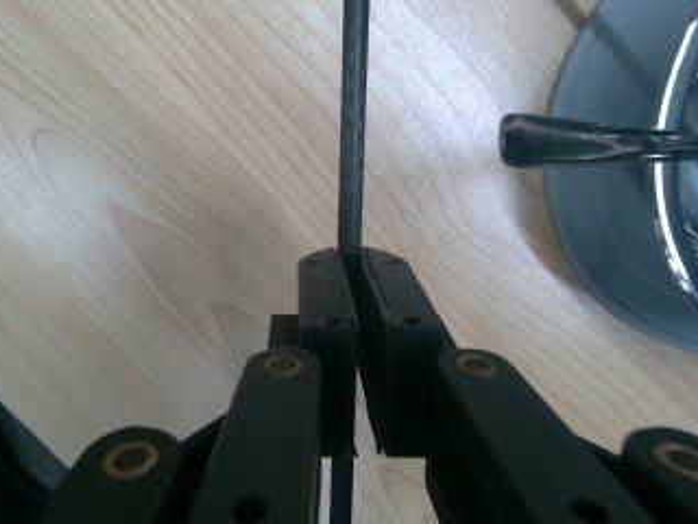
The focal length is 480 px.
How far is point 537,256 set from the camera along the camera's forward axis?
0.187m

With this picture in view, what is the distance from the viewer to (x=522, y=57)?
174mm

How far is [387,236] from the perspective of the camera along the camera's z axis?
0.184 meters

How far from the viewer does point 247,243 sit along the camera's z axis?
183 millimetres

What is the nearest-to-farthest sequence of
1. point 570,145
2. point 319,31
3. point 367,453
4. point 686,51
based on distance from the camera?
1. point 570,145
2. point 686,51
3. point 319,31
4. point 367,453

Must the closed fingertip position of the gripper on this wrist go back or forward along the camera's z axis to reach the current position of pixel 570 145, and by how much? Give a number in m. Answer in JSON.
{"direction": "back", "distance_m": 0.017}

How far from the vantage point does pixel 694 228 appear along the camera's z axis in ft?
0.587

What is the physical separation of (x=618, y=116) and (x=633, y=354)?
9.1 cm

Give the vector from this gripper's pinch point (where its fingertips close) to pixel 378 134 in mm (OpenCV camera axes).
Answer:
(12, -54, 64)

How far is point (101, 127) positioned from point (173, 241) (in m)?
0.051

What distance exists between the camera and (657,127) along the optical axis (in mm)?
129

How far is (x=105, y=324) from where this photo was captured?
188 mm

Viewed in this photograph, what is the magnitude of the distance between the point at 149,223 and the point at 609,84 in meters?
0.176

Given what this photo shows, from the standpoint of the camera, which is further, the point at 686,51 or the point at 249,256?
the point at 249,256

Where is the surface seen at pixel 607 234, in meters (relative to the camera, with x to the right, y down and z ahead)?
(0.094, -0.010, 0.182)

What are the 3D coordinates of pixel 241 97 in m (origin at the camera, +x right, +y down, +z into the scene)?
(-0.040, -0.061, 0.174)

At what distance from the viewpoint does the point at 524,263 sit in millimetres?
187

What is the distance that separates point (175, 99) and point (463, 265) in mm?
126

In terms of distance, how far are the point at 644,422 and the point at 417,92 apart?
6.22 inches

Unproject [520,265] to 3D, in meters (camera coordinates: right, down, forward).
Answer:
(0.065, 0.001, 0.187)

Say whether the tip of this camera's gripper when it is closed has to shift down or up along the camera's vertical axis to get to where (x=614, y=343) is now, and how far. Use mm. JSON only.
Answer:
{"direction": "down", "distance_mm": 25}

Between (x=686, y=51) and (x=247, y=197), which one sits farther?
(x=247, y=197)

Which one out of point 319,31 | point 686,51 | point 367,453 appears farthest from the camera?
point 367,453

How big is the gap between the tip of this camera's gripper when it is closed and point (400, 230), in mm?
76

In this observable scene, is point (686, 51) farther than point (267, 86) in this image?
No

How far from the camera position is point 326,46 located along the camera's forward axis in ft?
0.562

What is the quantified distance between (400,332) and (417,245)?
0.116 m
